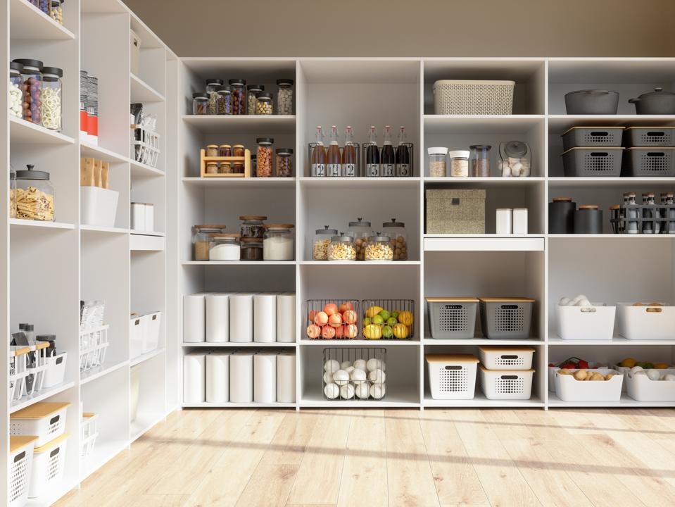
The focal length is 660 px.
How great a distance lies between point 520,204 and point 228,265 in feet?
6.75

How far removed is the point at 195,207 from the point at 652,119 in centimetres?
296

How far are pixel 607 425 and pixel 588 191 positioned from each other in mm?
1635

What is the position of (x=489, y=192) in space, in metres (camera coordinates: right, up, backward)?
(1.05, 0.42, -4.54)

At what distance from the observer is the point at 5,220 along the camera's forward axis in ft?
7.27

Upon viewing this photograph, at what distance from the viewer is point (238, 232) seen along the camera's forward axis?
4.53 m

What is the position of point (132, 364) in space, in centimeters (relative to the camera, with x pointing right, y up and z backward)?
(-102, -55, -328)

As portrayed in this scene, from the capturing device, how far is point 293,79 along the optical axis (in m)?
4.25

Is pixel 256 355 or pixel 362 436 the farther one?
pixel 256 355

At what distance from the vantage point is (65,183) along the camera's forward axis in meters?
2.65

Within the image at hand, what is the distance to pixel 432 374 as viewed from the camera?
4.10 metres

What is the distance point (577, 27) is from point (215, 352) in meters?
3.29

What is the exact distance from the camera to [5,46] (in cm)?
221

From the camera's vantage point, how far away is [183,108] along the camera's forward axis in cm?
410

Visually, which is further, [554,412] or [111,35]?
[554,412]

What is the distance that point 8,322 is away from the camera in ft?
7.19

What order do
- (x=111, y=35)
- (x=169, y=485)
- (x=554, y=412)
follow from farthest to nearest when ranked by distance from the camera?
1. (x=554, y=412)
2. (x=111, y=35)
3. (x=169, y=485)

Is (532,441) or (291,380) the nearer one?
(532,441)

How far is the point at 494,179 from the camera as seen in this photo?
13.1 ft

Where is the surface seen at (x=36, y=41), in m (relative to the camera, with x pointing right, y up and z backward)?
(-1.21, 0.85, -2.65)

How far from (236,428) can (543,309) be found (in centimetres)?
198

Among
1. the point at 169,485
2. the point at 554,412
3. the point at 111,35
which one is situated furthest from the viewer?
the point at 554,412

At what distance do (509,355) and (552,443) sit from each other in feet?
2.80
